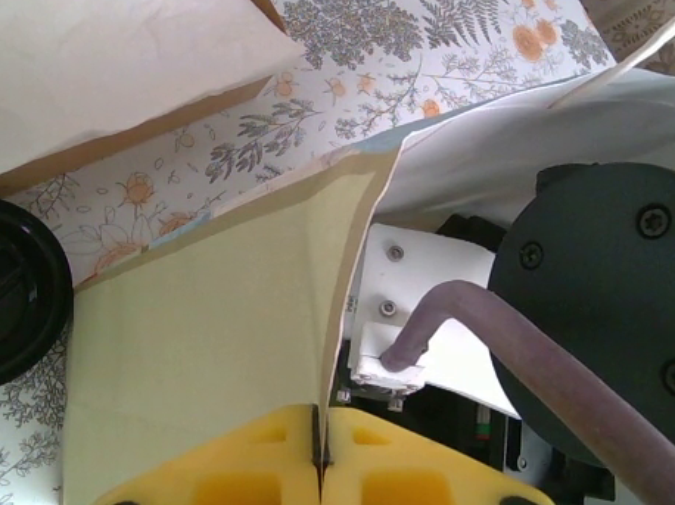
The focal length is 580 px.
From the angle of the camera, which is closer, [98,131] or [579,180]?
[579,180]

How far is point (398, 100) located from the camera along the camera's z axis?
47.2 centimetres

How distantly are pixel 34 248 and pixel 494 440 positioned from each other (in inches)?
9.04

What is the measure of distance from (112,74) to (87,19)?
0.04 m

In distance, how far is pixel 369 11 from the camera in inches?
18.87

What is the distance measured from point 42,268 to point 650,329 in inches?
10.73

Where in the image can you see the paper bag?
(208, 314)

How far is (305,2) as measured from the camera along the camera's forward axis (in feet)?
1.46

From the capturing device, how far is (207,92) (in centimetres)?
31.2

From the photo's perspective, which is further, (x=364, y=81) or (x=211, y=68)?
(x=364, y=81)

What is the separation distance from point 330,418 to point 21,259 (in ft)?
0.82

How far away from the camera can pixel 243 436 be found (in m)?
0.08

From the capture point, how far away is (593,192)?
11.0cm

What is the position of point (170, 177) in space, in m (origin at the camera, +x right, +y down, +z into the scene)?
(-0.105, -0.047, 0.354)

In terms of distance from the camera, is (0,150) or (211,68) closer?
(0,150)

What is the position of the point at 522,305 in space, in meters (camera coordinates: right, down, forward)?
(0.038, 0.011, 0.122)

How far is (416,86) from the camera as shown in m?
0.49

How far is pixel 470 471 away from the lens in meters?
0.07
